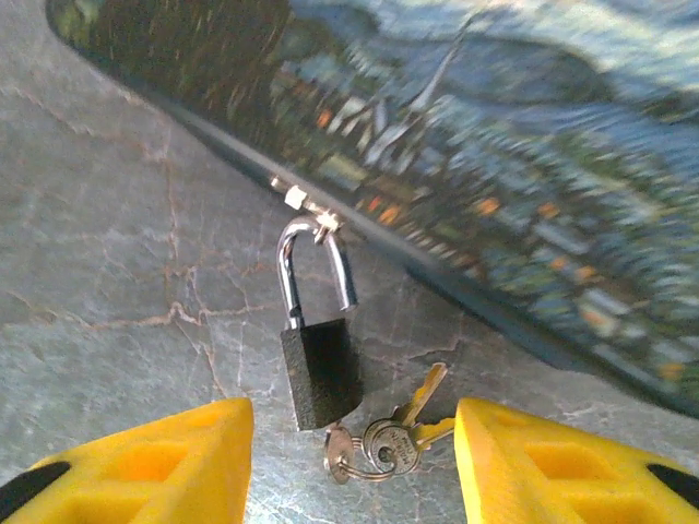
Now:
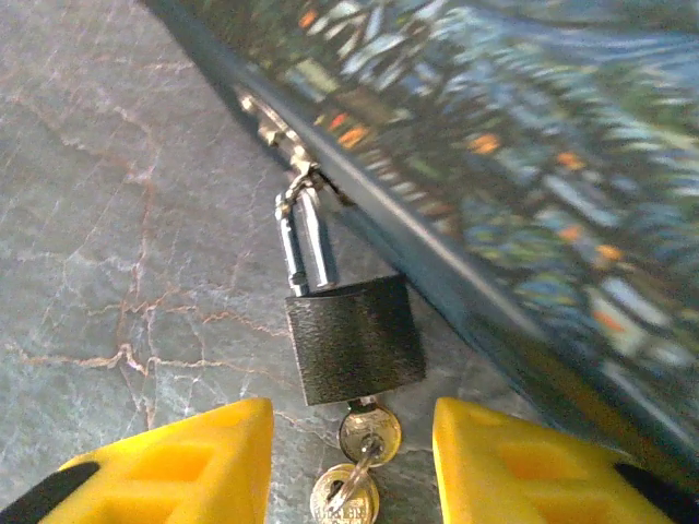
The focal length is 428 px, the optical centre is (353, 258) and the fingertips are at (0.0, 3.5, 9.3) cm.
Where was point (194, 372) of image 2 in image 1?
[242, 317]
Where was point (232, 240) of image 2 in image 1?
[254, 203]
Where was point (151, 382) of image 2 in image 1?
[205, 330]
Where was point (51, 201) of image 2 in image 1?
[76, 186]
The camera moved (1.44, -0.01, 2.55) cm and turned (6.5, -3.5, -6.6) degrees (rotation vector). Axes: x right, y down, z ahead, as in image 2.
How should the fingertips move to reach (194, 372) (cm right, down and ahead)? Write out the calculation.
Match in image 1: (242, 317)
Lens distortion: small
With the camera's turn undone = (242, 317) rotated by (-6.5, 3.5, 6.6) degrees = (259, 354)
Disparity in x = 259 - 194 = 65 px
Pixels from centre = 259 - 353 = -94 px
Depth = (focal length * move right - pixels from centre * move ahead) / disparity = (428 * 1.44 - (-94) * 2.55) / 65 = (616.32 - (-239.7)) / 65 = 856.02 / 65 = 13.2 cm
Right of the camera = (x - centre x) * depth / focal length = (194 - 353) * 13.2 / 428 = -4.9 cm
Down from the camera = (y - centre y) * depth / focal length = (372 - 258) * 13.2 / 428 = 3.5 cm
Offset = (right, down, depth) - fingertips = (-4.9, 3.5, 13.2) - (0.0, 3.5, 9.3) = (-4.9, 0.0, 3.9) cm
Between the fingers? no
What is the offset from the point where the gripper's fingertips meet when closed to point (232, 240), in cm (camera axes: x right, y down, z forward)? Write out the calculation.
Match in image 1: (254, 203)
Lens distortion: small
With the camera's turn undone = (254, 203) rotated by (-6.5, 3.5, 6.6) degrees = (286, 243)
Disparity in x = 286 - 232 = 54 px
Pixels from centre = 286 - 353 = -67 px
Depth = (focal length * move right - pixels from centre * move ahead) / disparity = (428 * 1.44 - (-67) * 2.55) / 54 = (616.32 - (-170.85)) / 54 = 787.17 / 54 = 14.6 cm
Right of the camera = (x - centre x) * depth / focal length = (232 - 353) * 14.6 / 428 = -4.1 cm
Down from the camera = (y - centre y) * depth / focal length = (240 - 258) * 14.6 / 428 = -0.6 cm
Offset = (right, down, depth) - fingertips = (-4.1, -0.6, 14.6) - (0.0, 3.5, 9.3) = (-4.1, -4.1, 5.3) cm
Between the fingers? no
